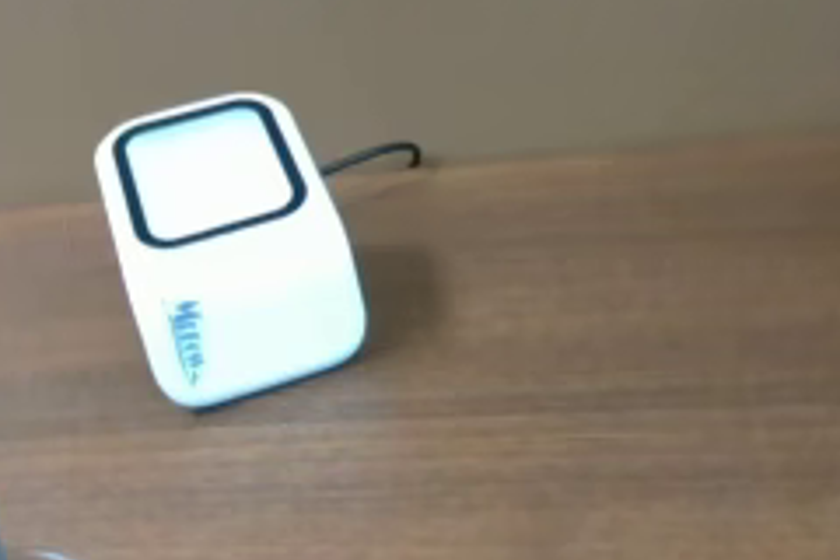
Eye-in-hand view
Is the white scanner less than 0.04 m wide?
no
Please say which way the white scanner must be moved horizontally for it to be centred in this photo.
right
